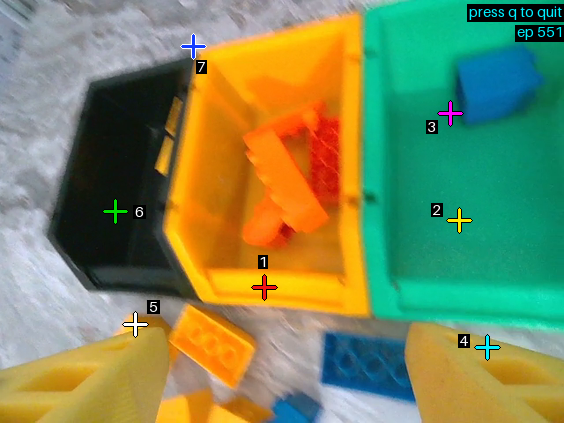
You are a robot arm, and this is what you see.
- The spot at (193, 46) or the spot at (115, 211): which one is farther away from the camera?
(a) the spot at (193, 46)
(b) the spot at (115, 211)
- (a) the spot at (193, 46)
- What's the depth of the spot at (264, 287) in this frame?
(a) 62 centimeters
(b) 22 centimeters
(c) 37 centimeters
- (b) 22 centimeters
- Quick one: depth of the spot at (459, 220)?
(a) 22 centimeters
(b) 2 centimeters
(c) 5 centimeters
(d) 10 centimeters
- (a) 22 centimeters
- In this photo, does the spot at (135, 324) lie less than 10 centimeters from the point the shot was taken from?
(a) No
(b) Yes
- (a) No
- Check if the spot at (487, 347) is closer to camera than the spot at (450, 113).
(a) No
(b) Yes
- (b) Yes
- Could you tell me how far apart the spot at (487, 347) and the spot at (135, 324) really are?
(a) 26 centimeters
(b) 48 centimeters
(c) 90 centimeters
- (a) 26 centimeters
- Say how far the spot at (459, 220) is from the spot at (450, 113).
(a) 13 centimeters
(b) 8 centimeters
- (b) 8 centimeters
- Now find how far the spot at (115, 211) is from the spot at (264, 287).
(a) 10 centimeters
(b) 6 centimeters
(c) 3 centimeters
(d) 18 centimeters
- (d) 18 centimeters
